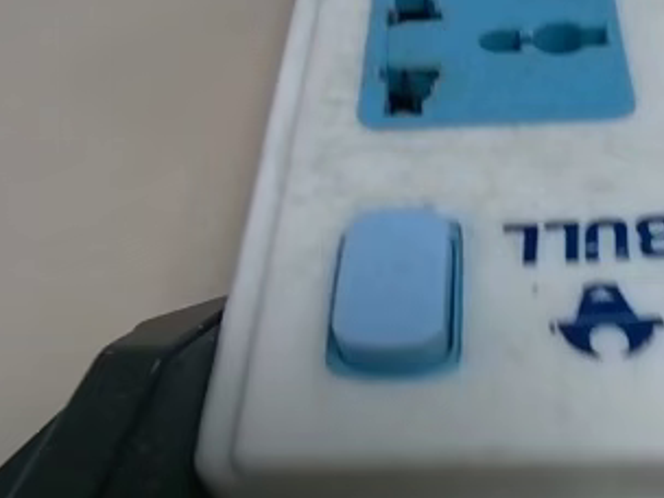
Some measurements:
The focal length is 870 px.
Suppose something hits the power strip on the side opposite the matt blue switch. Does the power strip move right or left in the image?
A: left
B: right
A

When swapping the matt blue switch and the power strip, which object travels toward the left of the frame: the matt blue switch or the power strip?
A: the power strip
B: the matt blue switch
A

